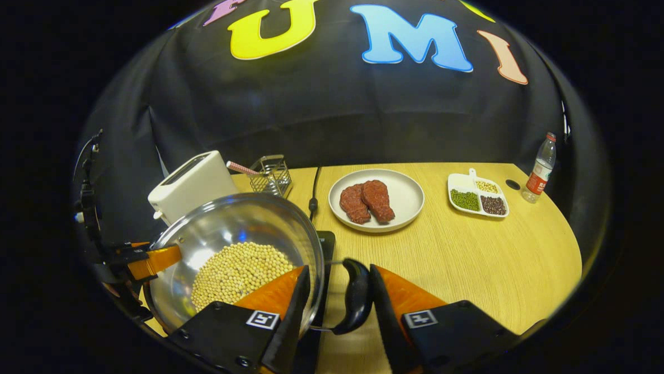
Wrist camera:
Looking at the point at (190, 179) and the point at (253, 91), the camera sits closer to the point at (190, 179).
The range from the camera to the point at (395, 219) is 33.3 cm.
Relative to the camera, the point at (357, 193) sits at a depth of 38.7 cm.
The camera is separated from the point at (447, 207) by 33.7 cm.
